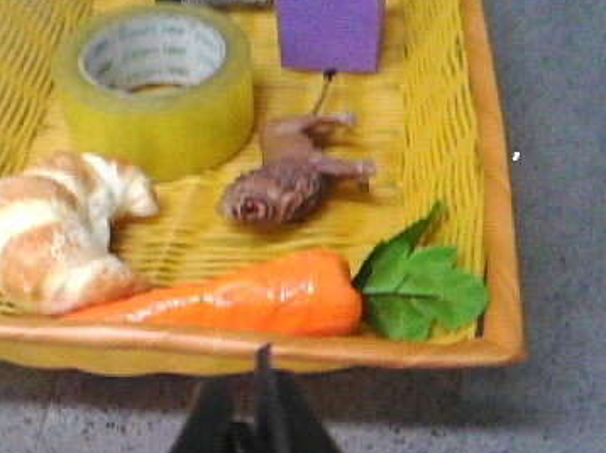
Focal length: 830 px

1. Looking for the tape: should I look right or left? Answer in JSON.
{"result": "left"}
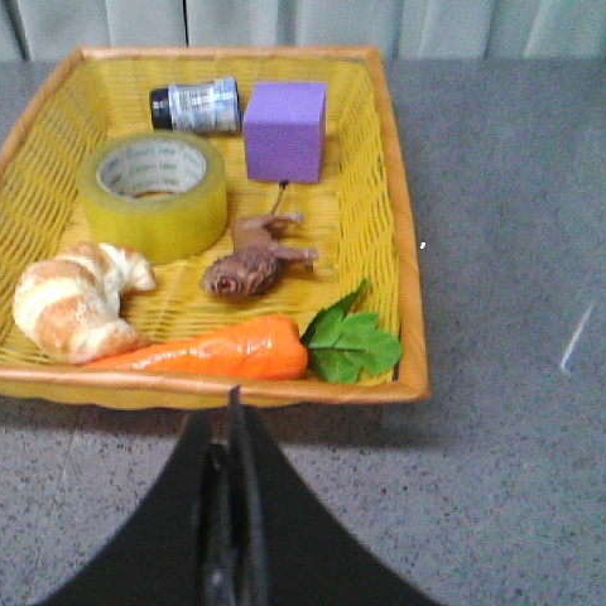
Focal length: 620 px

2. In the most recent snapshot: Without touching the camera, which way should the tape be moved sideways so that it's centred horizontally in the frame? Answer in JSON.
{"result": "right"}
